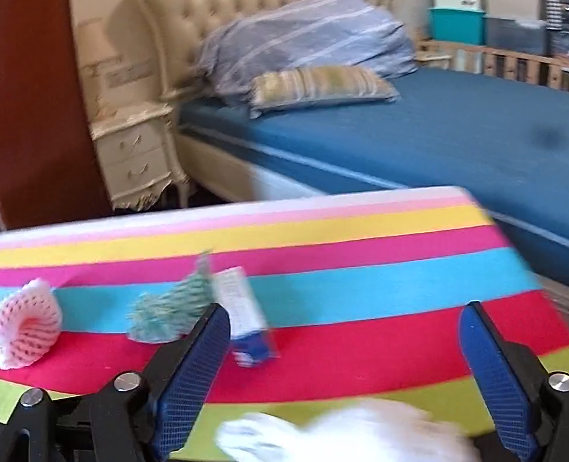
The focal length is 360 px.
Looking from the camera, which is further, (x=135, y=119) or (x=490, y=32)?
(x=490, y=32)

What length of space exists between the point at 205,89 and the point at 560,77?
267.4 cm

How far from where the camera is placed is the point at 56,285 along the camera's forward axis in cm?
35.4

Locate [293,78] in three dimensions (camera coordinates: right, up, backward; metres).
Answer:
(0.020, 0.580, -1.304)

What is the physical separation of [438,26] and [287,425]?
11.991 feet

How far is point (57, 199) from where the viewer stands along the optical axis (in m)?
0.704

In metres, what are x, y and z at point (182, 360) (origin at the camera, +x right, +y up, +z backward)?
(-0.027, -0.033, -0.088)

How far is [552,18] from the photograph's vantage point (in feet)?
6.365

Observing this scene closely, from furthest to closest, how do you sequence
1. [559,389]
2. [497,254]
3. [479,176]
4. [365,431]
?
1. [479,176]
2. [497,254]
3. [365,431]
4. [559,389]

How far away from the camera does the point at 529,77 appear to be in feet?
7.653

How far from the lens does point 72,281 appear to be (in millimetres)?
359

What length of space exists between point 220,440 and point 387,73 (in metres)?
2.006

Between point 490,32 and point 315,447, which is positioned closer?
point 315,447

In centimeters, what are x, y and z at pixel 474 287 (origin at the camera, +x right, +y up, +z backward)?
(15.9, -4.9, -27.5)

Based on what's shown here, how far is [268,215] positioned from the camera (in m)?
0.417

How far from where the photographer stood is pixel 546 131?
0.939m

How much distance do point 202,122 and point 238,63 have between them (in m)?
0.324

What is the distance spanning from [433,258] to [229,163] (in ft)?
4.312

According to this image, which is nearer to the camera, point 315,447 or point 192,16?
point 315,447

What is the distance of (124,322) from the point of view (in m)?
0.298

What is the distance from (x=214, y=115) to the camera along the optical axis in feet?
5.038

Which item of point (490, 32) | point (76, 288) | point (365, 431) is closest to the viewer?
point (365, 431)

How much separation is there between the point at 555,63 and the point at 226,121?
2626 mm
